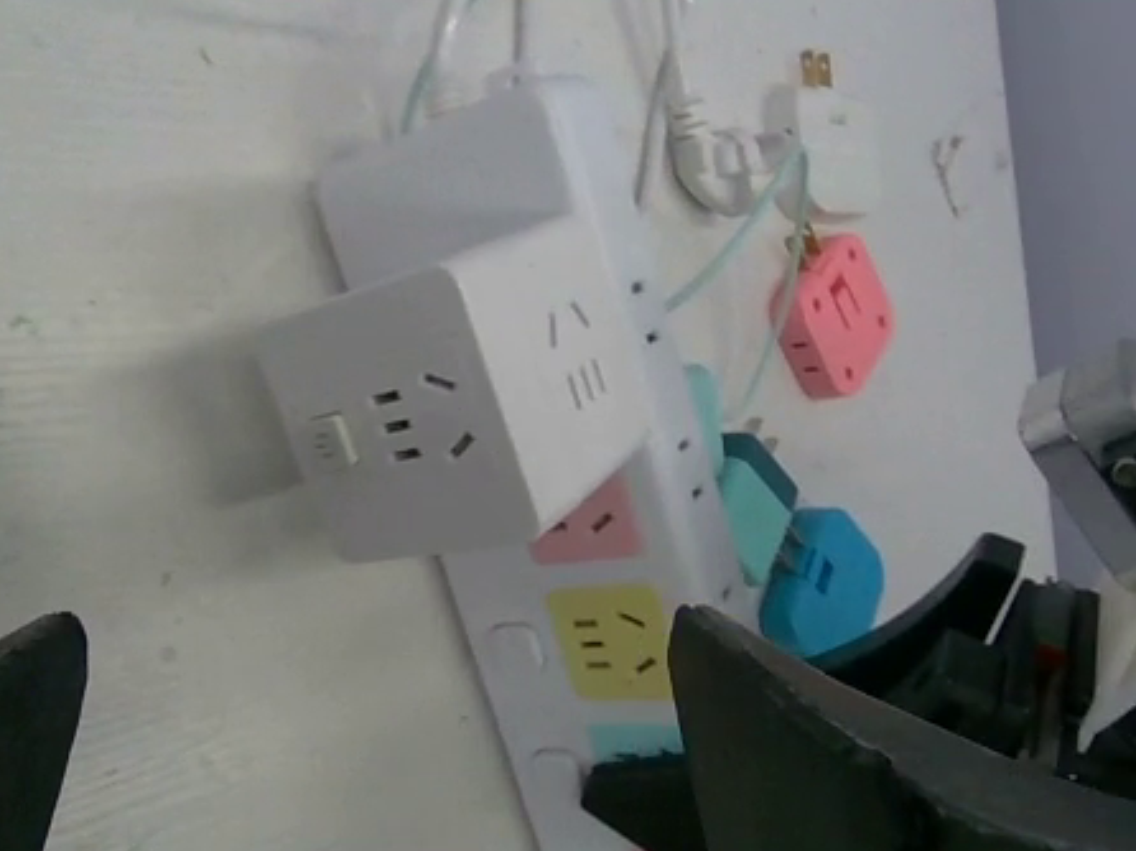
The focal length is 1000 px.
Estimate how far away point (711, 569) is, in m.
0.256
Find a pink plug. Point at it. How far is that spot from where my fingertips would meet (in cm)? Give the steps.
Where the fingertips would meet: pixel (379, 623), depth ≈ 14.8 cm
Pink plug: pixel (839, 322), depth ≈ 42.1 cm
Ahead = object depth − fingertip depth = 42.1 − 14.8 = 27.3 cm
Right of the fingertips ≈ 18.0 cm
Down from the fingertips ≈ -8.3 cm
Straight-line distance = √(ahead² + right² + down²) = √(27.3² + 18.0² + (-8.3)²) = 33.7 cm
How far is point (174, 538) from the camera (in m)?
0.248
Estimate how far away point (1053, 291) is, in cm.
62.6
